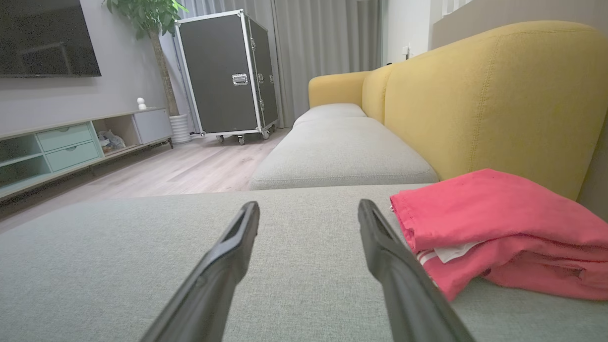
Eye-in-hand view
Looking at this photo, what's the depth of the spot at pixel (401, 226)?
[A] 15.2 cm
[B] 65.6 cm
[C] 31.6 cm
[C] 31.6 cm
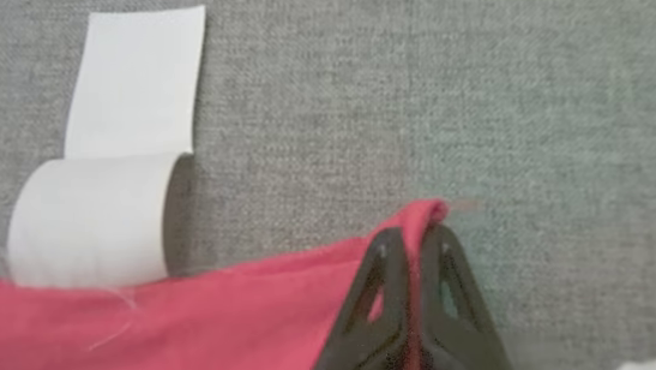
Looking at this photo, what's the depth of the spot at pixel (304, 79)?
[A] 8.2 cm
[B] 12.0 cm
[B] 12.0 cm
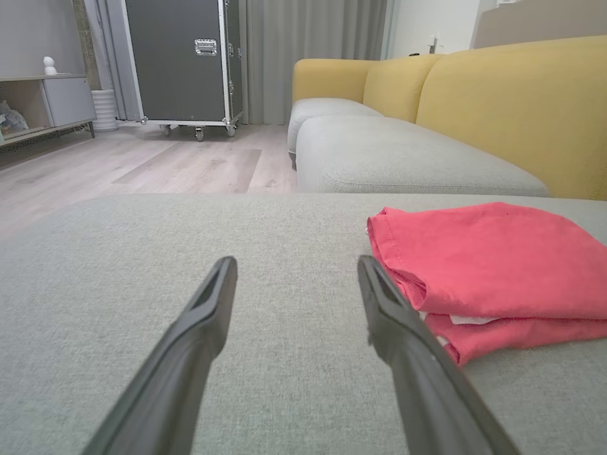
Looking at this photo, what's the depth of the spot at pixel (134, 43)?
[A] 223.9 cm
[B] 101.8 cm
[A] 223.9 cm
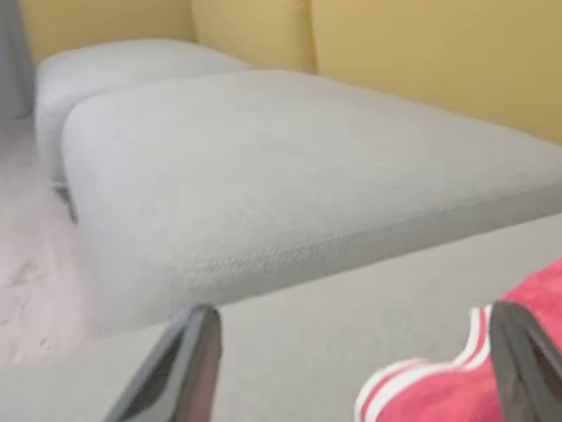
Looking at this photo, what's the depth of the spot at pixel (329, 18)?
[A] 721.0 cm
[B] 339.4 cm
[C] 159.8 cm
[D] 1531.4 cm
[C] 159.8 cm
